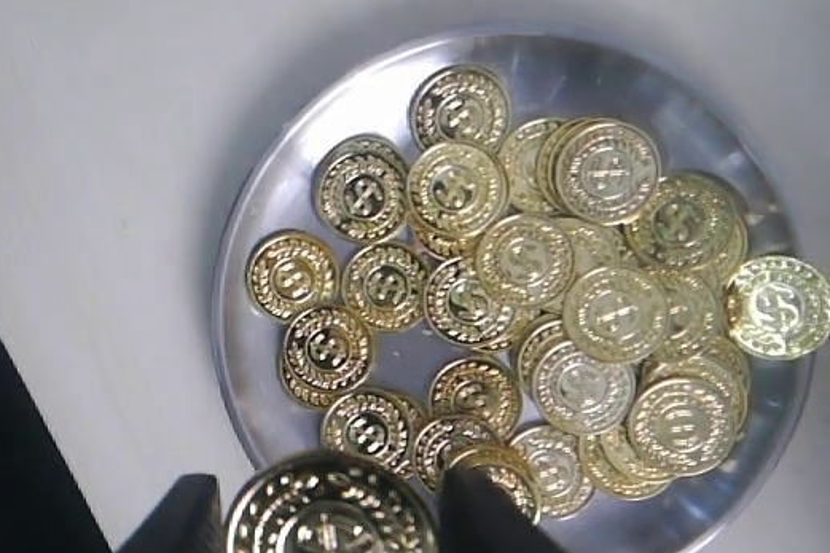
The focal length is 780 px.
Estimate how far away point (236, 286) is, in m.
0.294
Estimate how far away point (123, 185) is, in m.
0.304
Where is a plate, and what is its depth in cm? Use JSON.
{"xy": [555, 75], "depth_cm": 27.0}
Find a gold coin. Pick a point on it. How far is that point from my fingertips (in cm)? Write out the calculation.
Where the fingertips would meet: pixel (327, 532), depth ≈ 12.0 cm
Gold coin: pixel (778, 295), depth ≈ 25.6 cm
Forward = object depth − fingertip depth = 25.6 − 12.0 = 13.6 cm
Right of the fingertips ≈ 14.7 cm
Down from the fingertips ≈ -3.9 cm
Straight-line distance = √(forward² + right² + down²) = √(13.6² + 14.7² + (-3.9)²) = 20.4 cm
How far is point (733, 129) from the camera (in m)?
0.256
